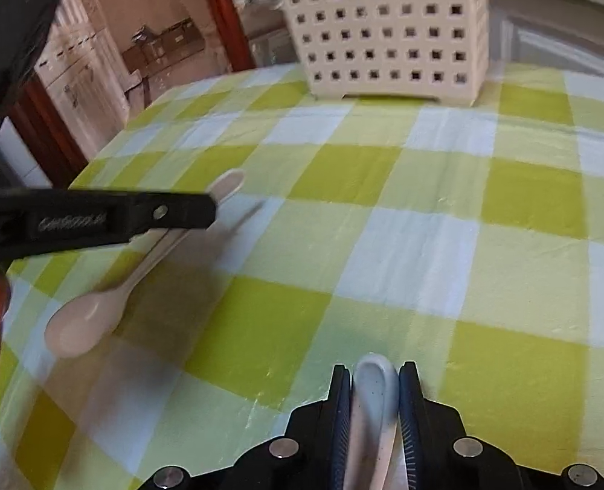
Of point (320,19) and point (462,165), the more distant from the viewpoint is point (320,19).
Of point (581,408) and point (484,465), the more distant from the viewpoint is point (581,408).
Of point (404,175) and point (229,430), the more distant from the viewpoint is point (404,175).
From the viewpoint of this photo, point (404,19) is 216 millimetres away.
